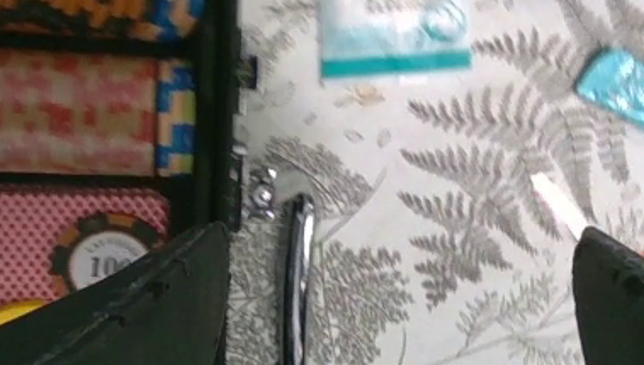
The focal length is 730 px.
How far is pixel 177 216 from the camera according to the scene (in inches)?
10.40

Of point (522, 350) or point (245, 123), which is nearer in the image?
point (245, 123)

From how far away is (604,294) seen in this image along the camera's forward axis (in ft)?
0.401

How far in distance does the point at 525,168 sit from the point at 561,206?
0.025 metres

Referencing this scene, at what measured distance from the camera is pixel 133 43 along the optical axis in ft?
0.801

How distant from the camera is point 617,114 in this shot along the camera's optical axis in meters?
0.300

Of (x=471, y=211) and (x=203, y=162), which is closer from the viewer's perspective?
(x=203, y=162)

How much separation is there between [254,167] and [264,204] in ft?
0.111

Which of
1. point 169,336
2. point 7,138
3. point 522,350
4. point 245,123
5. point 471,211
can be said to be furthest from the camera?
point 522,350

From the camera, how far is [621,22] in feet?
0.953

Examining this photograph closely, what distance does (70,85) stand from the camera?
0.755ft

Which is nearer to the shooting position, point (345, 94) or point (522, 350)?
point (345, 94)

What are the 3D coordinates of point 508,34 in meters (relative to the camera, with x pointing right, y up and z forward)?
(0.076, 0.059, 0.286)

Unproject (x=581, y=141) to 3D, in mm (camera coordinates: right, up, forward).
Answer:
(112, 17, 302)

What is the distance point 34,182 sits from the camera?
0.841 feet

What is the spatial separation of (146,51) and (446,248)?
0.475ft

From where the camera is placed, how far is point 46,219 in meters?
0.260

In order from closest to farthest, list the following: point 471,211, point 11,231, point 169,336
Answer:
point 169,336
point 11,231
point 471,211

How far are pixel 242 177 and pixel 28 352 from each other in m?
0.168

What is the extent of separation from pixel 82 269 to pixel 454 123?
5.87 inches

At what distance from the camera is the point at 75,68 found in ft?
0.761

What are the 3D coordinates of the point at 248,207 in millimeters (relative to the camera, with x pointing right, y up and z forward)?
(-25, -9, 261)
